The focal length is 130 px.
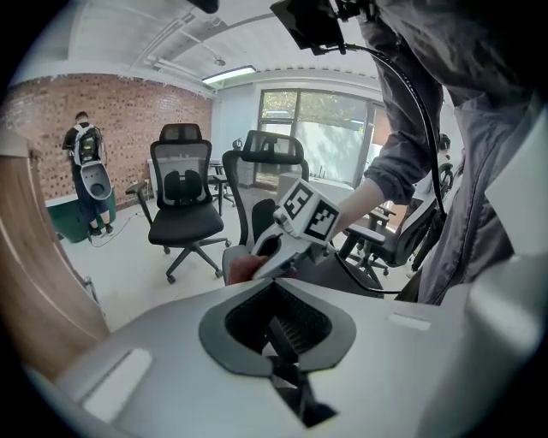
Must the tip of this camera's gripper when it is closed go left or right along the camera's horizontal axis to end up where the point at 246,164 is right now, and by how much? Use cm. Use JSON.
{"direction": "left", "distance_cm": 14.4}

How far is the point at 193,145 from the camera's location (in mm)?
936

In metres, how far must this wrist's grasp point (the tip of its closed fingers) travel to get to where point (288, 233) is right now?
0.113

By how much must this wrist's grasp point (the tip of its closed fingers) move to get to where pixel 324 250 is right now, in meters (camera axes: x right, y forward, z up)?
(0.080, 0.099, -0.006)

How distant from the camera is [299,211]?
18.1 cm

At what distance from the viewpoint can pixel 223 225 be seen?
0.850 meters

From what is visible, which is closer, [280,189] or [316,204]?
[316,204]

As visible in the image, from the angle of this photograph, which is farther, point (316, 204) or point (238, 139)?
point (238, 139)

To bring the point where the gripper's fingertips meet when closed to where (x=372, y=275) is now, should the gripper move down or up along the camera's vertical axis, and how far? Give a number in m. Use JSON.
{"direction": "down", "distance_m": 0.469}

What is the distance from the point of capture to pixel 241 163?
610mm

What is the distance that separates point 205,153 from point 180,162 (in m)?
0.237

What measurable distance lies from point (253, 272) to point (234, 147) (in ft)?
8.022

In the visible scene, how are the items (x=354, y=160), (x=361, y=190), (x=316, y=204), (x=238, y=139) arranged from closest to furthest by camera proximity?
(x=316, y=204)
(x=361, y=190)
(x=238, y=139)
(x=354, y=160)

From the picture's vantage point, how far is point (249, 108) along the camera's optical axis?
2.713m

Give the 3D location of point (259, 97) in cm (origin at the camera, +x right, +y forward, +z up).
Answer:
(-33.6, 256.9, 298.8)

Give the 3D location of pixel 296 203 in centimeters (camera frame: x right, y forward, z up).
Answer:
(3.5, 19.2, 1.9)

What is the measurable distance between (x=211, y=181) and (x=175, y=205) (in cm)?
112.3

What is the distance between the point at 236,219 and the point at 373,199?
1.797 m

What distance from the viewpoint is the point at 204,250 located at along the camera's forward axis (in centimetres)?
119.4

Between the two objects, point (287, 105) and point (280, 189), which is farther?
point (287, 105)

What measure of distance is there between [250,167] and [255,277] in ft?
1.818

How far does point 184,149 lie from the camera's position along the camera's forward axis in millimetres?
900

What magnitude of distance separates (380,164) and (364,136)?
3262 mm

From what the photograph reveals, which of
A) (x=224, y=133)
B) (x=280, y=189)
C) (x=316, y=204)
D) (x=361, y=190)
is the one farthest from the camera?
(x=224, y=133)

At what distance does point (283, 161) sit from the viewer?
0.699m

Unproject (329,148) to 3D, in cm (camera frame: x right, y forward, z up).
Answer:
(131.4, 270.6, 158.3)

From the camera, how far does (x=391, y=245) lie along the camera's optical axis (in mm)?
759
